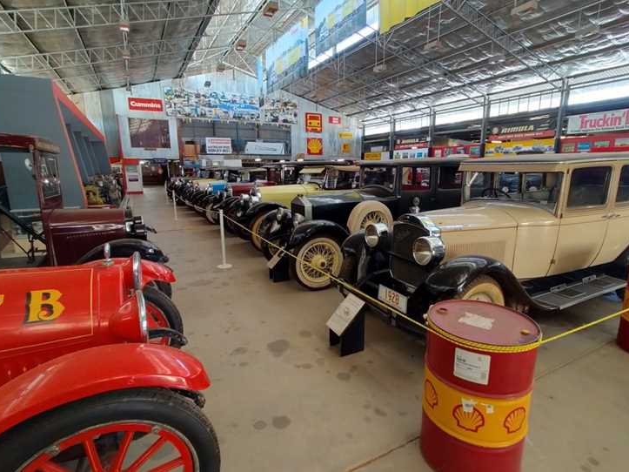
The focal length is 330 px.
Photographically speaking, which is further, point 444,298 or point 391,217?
point 391,217

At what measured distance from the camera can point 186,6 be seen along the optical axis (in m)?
12.9

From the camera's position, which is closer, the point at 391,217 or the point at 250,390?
the point at 250,390

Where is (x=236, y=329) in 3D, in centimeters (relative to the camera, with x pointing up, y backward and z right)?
(-97, -347, -81)

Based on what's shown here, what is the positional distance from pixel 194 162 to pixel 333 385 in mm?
23201

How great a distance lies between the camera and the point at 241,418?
2.22 m

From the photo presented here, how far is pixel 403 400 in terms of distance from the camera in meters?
2.36

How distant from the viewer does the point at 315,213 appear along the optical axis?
5.44 m

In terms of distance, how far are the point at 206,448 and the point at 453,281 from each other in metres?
1.89

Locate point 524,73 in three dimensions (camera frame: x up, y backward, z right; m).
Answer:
(8.21, -16.45, 10.62)

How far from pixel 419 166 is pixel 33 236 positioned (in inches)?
206

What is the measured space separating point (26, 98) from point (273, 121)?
913 inches

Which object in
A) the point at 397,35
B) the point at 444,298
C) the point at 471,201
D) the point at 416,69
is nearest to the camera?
the point at 444,298

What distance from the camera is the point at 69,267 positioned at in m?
1.95

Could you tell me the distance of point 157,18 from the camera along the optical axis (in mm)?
12683

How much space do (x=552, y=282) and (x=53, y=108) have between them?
404 inches

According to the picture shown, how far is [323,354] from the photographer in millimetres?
2960

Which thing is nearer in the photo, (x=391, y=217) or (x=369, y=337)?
(x=369, y=337)

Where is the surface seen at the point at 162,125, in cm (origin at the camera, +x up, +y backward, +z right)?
(828, -2532, -1140)

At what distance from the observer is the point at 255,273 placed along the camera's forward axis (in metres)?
5.25

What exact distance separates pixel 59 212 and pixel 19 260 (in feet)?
2.57

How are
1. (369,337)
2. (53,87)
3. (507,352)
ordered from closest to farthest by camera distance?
1. (507,352)
2. (369,337)
3. (53,87)

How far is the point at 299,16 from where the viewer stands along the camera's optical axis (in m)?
20.4
